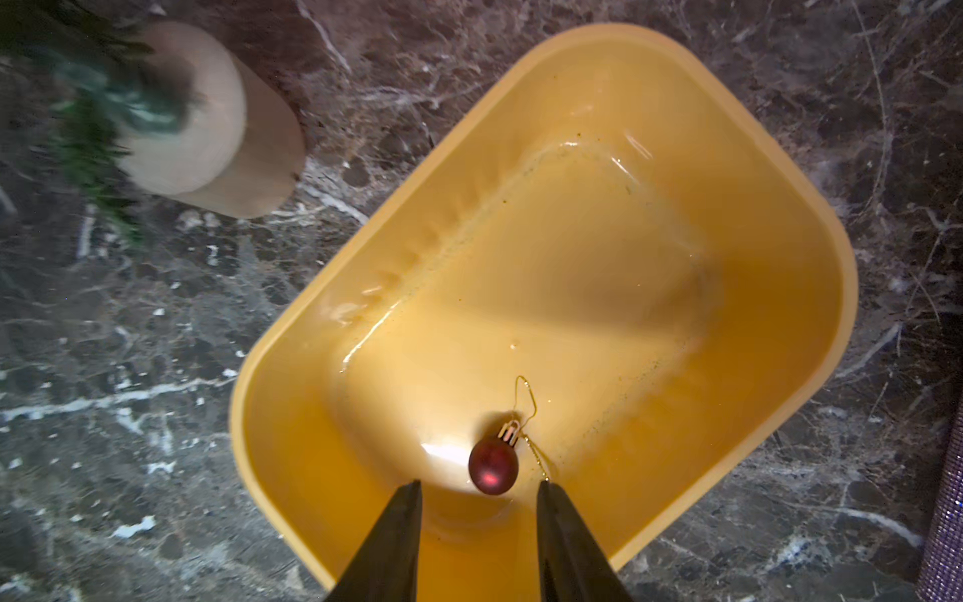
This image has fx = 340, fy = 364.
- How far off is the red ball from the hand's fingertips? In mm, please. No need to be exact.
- 87 mm
